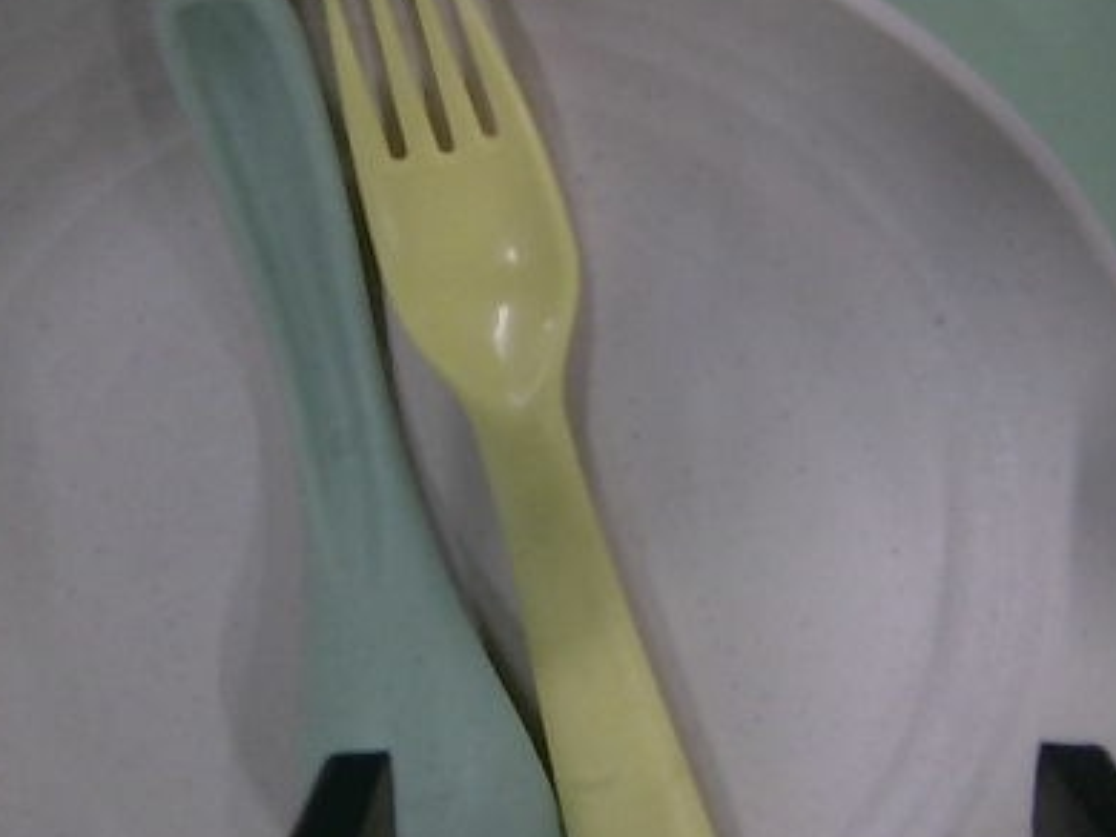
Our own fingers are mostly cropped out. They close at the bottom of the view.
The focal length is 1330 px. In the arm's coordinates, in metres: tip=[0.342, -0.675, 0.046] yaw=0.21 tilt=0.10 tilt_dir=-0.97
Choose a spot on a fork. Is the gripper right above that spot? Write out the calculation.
Fork: at (454, 182)
Going straight down, the gripper lands at: (685, 674)
Gap right in the image ≈ -0.031 m
Gap up in the image ≈ 0.075 m
Image right, in the arm's axes = (cos(yaw), sin(yaw)) = (cos(0.21), sin(0.21)) = (0.978, 0.208)
Image up, in the arm's axes = (-sin(yaw), cos(yaw)) = (-0.208, 0.978)
Move = gap right × image right + gap up × image up = -0.031 × (0.978, 0.208) + 0.075 × (-0.208, 0.978) = (-0.046, 0.067) m
New position = tip + move = (0.342, -0.675) + (-0.046, 0.067) = (0.296, -0.608) m
Length of the move = √((-0.046)² + 0.067²) = 0.081 m
Lined up (within 0.02 m)? 0.081 ≥ 0.02, so no
